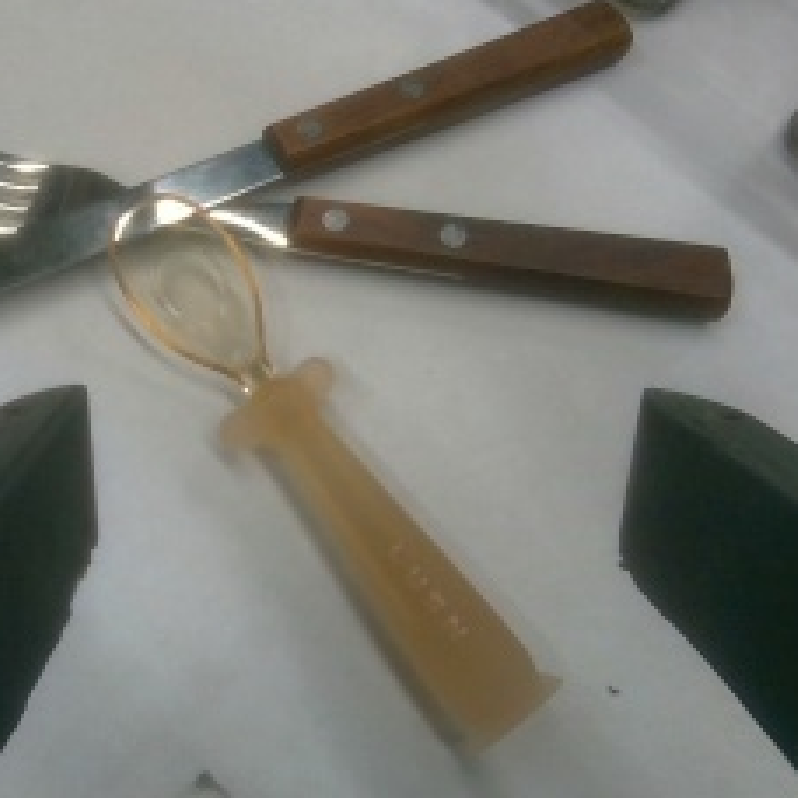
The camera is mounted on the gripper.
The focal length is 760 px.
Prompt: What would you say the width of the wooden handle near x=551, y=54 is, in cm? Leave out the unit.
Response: 1.4

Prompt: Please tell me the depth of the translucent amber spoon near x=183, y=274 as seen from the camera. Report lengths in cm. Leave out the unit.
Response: 17.9

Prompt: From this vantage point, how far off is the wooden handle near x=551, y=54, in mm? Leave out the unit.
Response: 189

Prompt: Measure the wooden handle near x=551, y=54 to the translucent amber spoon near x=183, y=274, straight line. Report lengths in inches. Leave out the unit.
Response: 4.2

